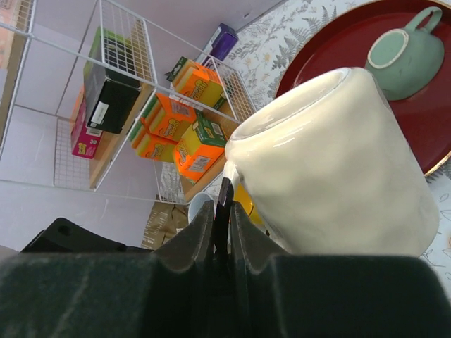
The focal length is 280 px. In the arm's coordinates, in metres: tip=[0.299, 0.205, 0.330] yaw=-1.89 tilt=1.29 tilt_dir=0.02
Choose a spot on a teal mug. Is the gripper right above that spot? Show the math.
Teal mug: pixel (404, 59)
Going straight down, the gripper lands at: (411, 228)
Gap right in the image ≈ 0.038 m (as if seen from straight overhead; perspective puts the point's pixel left of the landing spot)
Gap up in the image ≈ 0.197 m
Image right, in the arm's axes = (cos(yaw), sin(yaw)) = (cos(-1.89), sin(-1.89)) = (-0.314, -0.949)
Image up, in the arm's axes = (-sin(yaw), cos(yaw)) = (0.949, -0.314)
Move = gap right * image right + gap up * image up = 0.038 * (-0.314, -0.949) + 0.197 * (0.949, -0.314) = (0.175, -0.098) m
Target = tip + move = (0.299, 0.205) + (0.175, -0.098) = (0.474, 0.107) m
Distance to move = sqrt(0.175^2 + (-0.098)^2) = 0.201 m
Lined up (within 0.02 m)? 0.201 >= 0.02, so no
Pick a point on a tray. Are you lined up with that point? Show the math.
Tray: pixel (342, 45)
Going straight down, the gripper lands at: (411, 228)
Gap right in the image ≈ -0.055 m
Gap up in the image ≈ 0.303 m
Image right, in the arm's axes = (cos(yaw), sin(yaw)) = (cos(-1.89), sin(-1.89)) = (-0.314, -0.949)
Image up, in the arm's axes = (-sin(yaw), cos(yaw)) = (0.949, -0.314)
Move = gap right * image right + gap up * image up = -0.055 * (-0.314, -0.949) + 0.303 * (0.949, -0.314) = (0.305, -0.043) m
Target = tip + move = (0.299, 0.205) + (0.305, -0.043) = (0.604, 0.162) m
Distance to move = sqrt(0.305^2 + (-0.043)^2) = 0.308 m
Lined up (within 0.02 m)? 0.308 >= 0.02, so no
